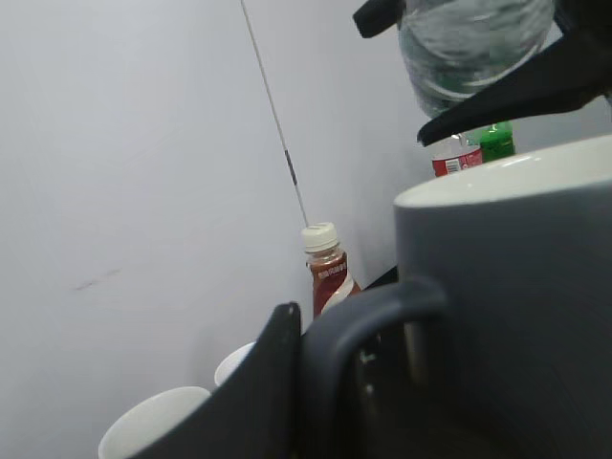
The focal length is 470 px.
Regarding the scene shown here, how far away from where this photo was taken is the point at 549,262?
80 millimetres

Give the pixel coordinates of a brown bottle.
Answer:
(327, 273)

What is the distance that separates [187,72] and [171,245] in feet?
0.63

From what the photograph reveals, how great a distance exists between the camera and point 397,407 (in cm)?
6.8

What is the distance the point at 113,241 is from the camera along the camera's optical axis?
1.483 feet

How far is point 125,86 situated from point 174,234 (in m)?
0.16

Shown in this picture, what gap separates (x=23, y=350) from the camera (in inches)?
15.73

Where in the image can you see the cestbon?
[469,49]

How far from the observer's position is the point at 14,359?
1.297 ft

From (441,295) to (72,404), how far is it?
1.419ft

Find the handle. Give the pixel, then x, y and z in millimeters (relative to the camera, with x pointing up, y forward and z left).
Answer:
(378,320), at (-21, 91, -14)

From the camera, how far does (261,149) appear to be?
584 millimetres

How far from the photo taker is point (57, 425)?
1.360ft

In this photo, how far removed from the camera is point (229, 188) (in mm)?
545

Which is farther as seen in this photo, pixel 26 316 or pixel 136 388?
pixel 136 388

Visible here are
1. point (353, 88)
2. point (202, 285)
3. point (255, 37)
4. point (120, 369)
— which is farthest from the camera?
point (353, 88)

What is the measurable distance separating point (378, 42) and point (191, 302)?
1.643ft

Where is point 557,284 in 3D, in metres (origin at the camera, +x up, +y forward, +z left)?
(-0.012, 0.080, -0.043)

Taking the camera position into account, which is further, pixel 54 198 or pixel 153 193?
pixel 153 193

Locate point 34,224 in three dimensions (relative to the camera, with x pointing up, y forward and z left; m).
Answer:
(-0.010, 0.410, 0.234)
